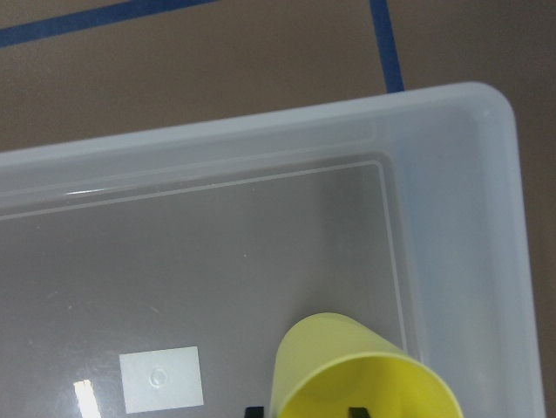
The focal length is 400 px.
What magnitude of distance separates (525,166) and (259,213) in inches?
6.32

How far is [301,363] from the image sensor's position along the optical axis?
0.175m

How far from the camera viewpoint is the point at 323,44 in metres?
0.234

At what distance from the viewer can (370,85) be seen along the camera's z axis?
0.236m

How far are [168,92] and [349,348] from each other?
0.554 feet

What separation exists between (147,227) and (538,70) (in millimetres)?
246

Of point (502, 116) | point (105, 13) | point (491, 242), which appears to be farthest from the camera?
point (105, 13)

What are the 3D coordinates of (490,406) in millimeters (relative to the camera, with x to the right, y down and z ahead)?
(98, 91, 185)

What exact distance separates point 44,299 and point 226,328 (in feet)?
0.349

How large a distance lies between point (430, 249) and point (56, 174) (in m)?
0.186

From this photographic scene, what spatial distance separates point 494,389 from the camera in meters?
0.178

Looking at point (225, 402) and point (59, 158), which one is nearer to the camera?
point (59, 158)

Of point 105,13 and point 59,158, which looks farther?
point 105,13

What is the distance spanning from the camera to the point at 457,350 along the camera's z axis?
21.0cm

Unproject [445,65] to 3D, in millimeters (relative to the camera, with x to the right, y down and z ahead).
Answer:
(98, -83, 236)

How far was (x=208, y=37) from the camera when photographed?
0.232 m

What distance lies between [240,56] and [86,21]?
0.295ft

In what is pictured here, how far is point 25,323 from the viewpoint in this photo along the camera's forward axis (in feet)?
0.769

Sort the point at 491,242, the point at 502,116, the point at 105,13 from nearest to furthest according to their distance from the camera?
the point at 502,116
the point at 491,242
the point at 105,13

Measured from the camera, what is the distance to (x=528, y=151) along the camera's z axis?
0.785 feet

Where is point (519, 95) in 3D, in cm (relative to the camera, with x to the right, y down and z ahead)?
(14.2, -6.7, 23.8)

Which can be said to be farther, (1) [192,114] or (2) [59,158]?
(1) [192,114]

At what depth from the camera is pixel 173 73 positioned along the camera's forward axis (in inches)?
9.16
